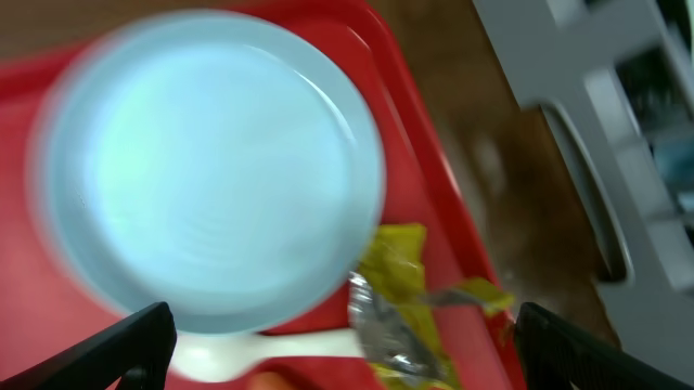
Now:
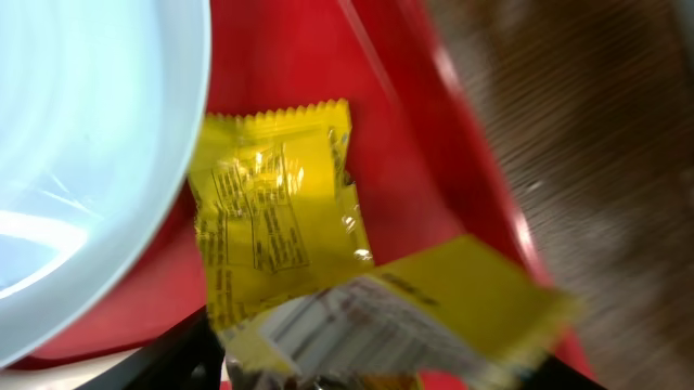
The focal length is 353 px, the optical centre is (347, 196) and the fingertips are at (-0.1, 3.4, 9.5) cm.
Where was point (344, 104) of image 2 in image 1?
[420, 226]
